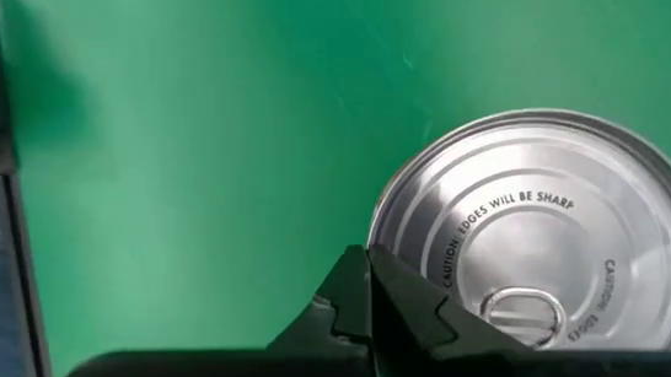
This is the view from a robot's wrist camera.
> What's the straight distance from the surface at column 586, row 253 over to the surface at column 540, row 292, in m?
They're about 0.015 m apart.
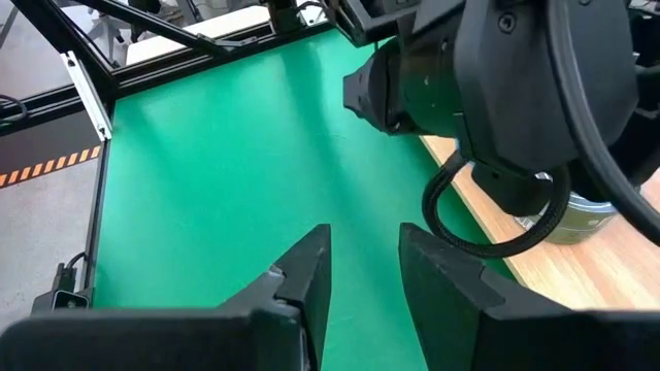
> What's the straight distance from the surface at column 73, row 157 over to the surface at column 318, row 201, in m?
They're about 0.558 m apart.
